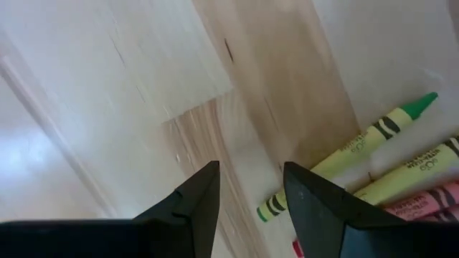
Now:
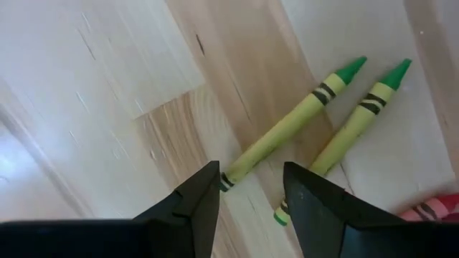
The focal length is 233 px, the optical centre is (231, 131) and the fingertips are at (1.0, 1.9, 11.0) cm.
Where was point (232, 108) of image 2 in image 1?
[259, 114]
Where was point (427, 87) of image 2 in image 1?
out of view
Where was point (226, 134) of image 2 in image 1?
[252, 139]
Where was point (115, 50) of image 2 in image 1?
[144, 56]
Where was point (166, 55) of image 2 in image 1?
[195, 62]
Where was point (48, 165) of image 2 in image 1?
[74, 159]
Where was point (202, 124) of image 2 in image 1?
[228, 129]
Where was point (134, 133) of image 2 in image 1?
[159, 137]
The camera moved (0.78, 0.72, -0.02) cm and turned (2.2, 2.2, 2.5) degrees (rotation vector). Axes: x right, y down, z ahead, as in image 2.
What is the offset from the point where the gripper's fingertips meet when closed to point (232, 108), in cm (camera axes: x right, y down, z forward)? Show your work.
In image 1: (259, 114)
Lens distortion: small
With the camera's turn undone = (259, 114) rotated by (-2.2, -2.2, -2.5) degrees = (249, 122)
Parallax in x = 249 − 232 = 17 px
Pixels from centre = 249 − 231 = 18 px
Depth = (focal length × move right − pixels from centre × move ahead) ÷ parallax = (233 × 0.78 − 18 × (-0.02)) ÷ 17 = (181.74 − (-0.36)) ÷ 17 = 182.1 ÷ 17 = 10.7 cm
Right of the camera = (x − centre x) × depth ÷ focal length = (232 − 231) × 10.7 ÷ 233 = 0.0 cm
Down from the camera = (y − centre y) × depth ÷ focal length = (108 − 131) × 10.7 ÷ 233 = -1.1 cm
Offset = (right, down, depth) − fingertips = (0.0, -1.1, 10.7) − (1.0, 1.9, 11.0) = (-1.0, -3.0, -0.3) cm
Between the fingers? no
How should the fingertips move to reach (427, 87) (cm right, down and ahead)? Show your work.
In image 1: out of view, so can't triangulate
Depth ≈ 10.1 cm
Right of the camera = (x − centre x) × depth ÷ focal length = (427 − 231) × 10.1 ÷ 233 = 8.5 cm
Down from the camera = (y − centre y) × depth ÷ focal length = (87 − 131) × 10.1 ÷ 233 = -1.9 cm
Offset = (right, down, depth) − fingertips = (8.5, -1.9, 10.1) − (1.0, 1.9, 11.0) = (7.5, -3.8, -0.9) cm
Between the fingers? no
